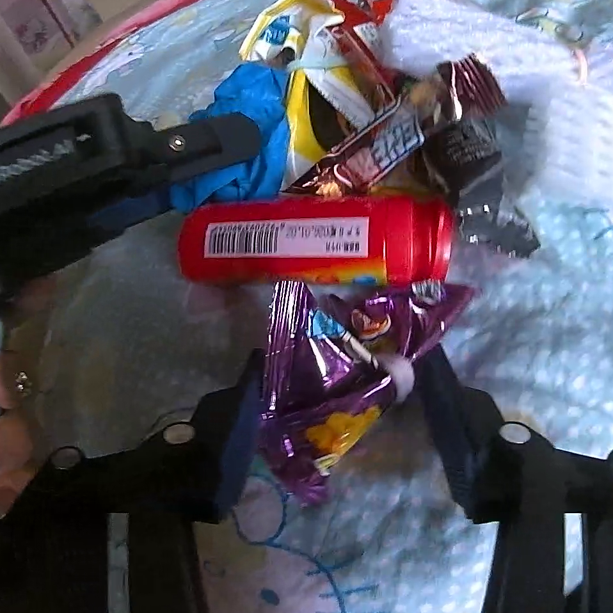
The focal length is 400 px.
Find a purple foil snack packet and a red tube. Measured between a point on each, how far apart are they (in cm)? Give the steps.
Purple foil snack packet: pixel (325, 382), depth ≈ 10.1 cm
Red tube: pixel (300, 238), depth ≈ 11.8 cm
Difference across the image ≈ 4.0 cm
Depth difference = 11.8 − 10.1 = 1.7 cm
Distance = √(difference across the image² + depth difference²) = √(4.0² + 1.7²) = 4.3 cm
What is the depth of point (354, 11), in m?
0.150
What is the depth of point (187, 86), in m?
0.282
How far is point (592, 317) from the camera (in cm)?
10.4
